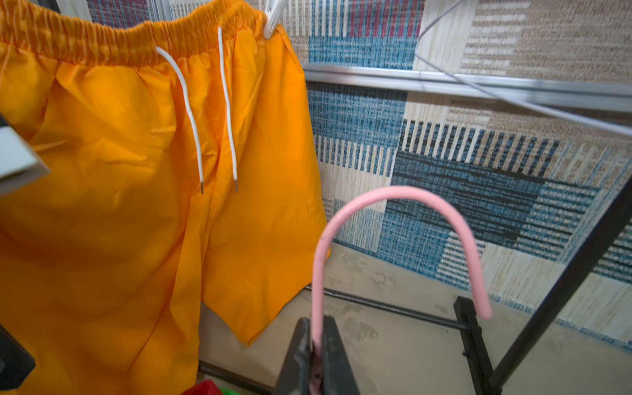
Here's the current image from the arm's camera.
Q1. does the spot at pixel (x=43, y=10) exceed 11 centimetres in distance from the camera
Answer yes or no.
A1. Yes.

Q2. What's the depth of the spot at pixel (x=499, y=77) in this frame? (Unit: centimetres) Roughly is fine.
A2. Approx. 37 centimetres.

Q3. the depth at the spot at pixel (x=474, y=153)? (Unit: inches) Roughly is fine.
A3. Approx. 18 inches.

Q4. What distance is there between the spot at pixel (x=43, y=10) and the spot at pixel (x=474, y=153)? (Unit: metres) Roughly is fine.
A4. Approx. 0.57 metres.

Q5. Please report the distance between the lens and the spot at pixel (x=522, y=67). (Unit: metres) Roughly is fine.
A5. Approx. 0.37 metres.

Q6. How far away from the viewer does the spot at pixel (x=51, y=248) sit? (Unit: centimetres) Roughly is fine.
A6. Approx. 23 centimetres.

